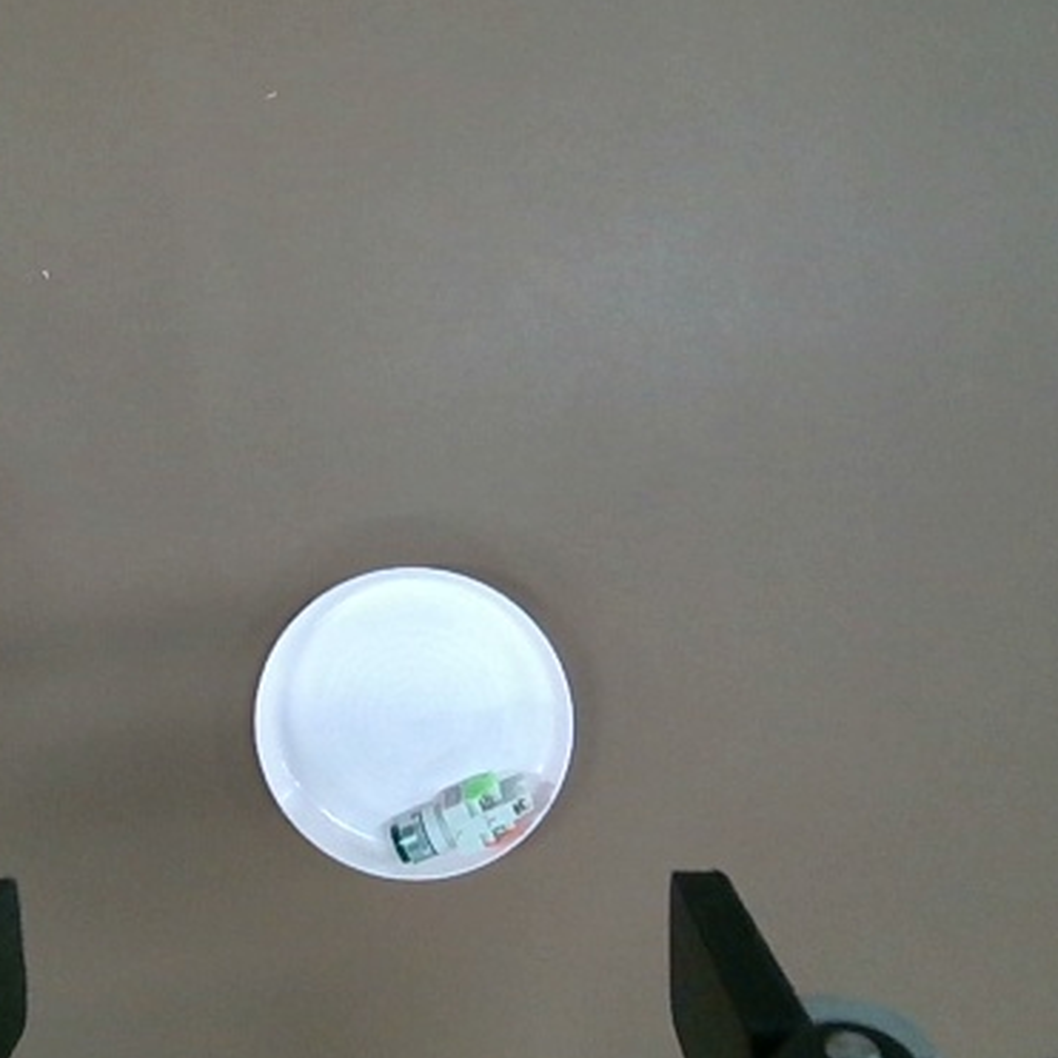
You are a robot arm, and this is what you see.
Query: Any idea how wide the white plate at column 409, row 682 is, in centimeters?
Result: 18 cm
